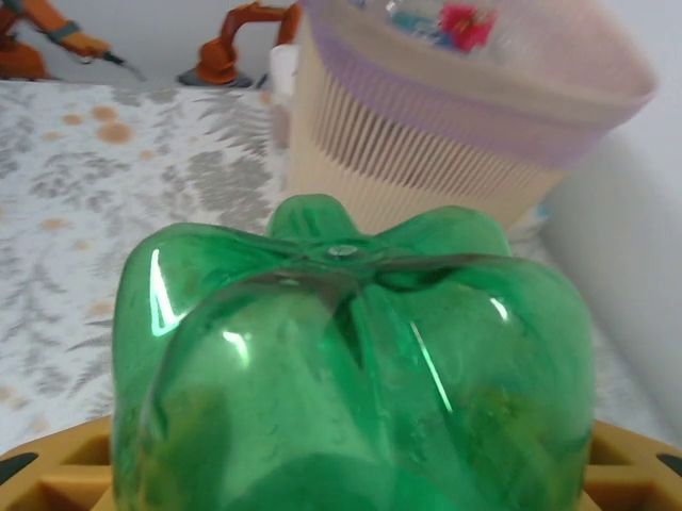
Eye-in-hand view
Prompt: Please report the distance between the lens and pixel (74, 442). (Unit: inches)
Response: Roughly 2.6 inches.

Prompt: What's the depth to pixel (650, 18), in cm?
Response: Roughly 50.4 centimeters.

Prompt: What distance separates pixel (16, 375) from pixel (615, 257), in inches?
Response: Roughly 27.0 inches.

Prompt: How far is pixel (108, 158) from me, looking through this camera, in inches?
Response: Roughly 19.9 inches.

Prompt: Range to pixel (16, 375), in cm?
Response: Roughly 34.6 centimeters.

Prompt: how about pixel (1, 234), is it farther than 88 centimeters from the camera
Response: No.

